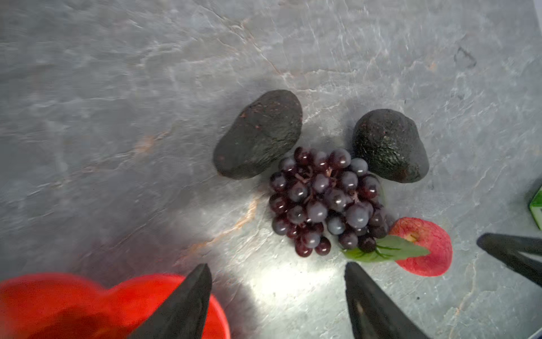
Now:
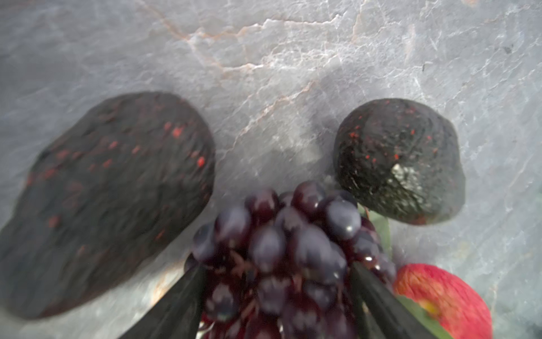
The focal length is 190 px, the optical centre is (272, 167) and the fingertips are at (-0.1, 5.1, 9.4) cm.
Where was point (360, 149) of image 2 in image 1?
[367, 131]
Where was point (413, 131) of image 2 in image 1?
[392, 121]
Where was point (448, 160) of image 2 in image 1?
[411, 136]
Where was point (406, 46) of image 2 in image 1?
[393, 88]
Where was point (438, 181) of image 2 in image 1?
[406, 145]
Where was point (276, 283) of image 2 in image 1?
[324, 176]
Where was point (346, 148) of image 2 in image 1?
[360, 132]
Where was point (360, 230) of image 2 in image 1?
[367, 173]
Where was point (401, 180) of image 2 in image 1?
[387, 143]
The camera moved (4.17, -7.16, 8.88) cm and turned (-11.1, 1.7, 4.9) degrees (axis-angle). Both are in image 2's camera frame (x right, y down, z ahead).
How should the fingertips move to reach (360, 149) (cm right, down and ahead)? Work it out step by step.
In image 1: (367, 131)
Lens distortion: small
Corrected for the turn = (367, 131) rotated by (11.1, -1.7, -4.9) degrees = (360, 83)
Parallax in y = 83 - 149 = -66 px
Pixels from centre = 83 - 167 = -84 px
Depth = (focal length * move down - pixels from centre * move ahead) / parallax = (190 * (-7.16) - (-84) * 8.88) / (-66) = (-1360.4 - (-745.92)) / (-66) = -614.48 / (-66) = 9.3 cm
Right of the camera = (x - centre x) * depth / focal length = (360 - 272) * 9.3 / 190 = 4.3 cm
Down from the camera = (y - centre y) * depth / focal length = (149 - 167) * 9.3 / 190 = -0.9 cm
Offset = (right, down, depth) - fingertips = (4.3, -0.9, 9.3) - (-0.1, 5.1, 9.4) = (4.4, -6.0, -0.1) cm
Between the fingers? no
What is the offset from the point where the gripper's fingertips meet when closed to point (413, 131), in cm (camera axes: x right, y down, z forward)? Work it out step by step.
In image 1: (392, 121)
Lens distortion: small
Corrected for the turn = (392, 121) rotated by (11.1, -1.7, -4.9) degrees = (387, 70)
Parallax in y = 70 - 131 = -61 px
Pixels from centre = 70 - 167 = -97 px
Depth = (focal length * move down - pixels from centre * move ahead) / parallax = (190 * (-7.16) - (-97) * 8.88) / (-61) = (-1360.4 - (-861.36)) / (-61) = -499.04 / (-61) = 8.2 cm
Right of the camera: about 6.1 cm
Down from the camera: about -1.4 cm
Offset = (right, down, depth) - fingertips = (6.1, -1.4, 8.2) - (-0.1, 5.1, 9.4) = (6.2, -6.5, -1.2) cm
Between the fingers? no
